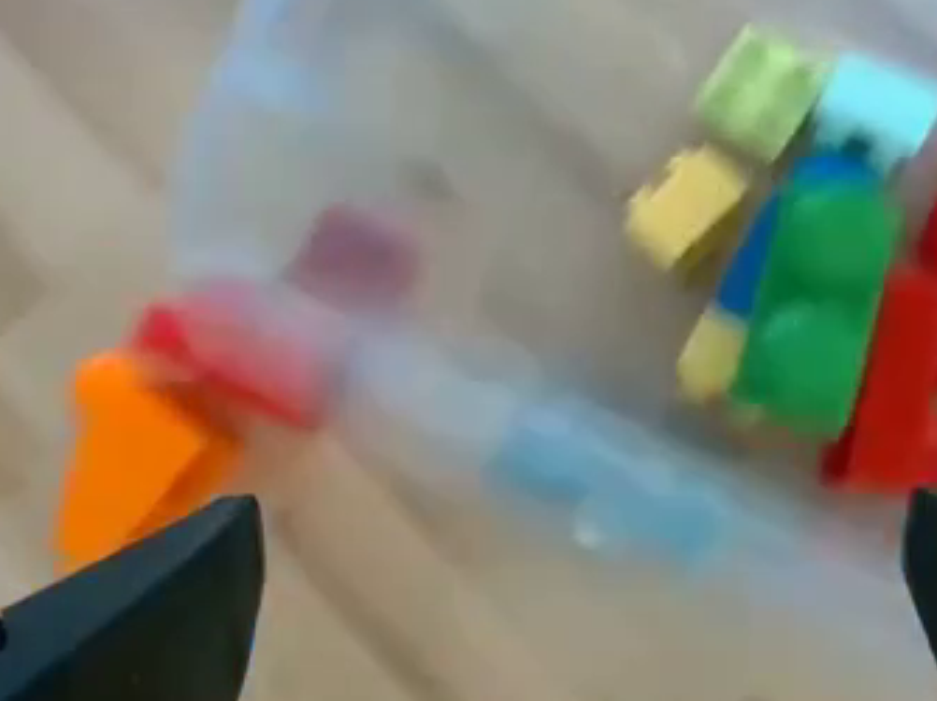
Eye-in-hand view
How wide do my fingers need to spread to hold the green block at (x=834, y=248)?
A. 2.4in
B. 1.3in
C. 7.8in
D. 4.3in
B. 1.3in
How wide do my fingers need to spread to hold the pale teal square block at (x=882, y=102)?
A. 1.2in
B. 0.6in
A. 1.2in
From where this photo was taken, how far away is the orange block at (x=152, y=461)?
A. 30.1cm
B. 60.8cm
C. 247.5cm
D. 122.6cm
A. 30.1cm
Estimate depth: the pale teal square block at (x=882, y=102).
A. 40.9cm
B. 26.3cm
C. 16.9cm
B. 26.3cm
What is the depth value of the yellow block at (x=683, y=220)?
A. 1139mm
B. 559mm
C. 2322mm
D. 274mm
D. 274mm
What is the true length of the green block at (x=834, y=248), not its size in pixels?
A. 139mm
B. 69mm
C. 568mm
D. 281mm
B. 69mm
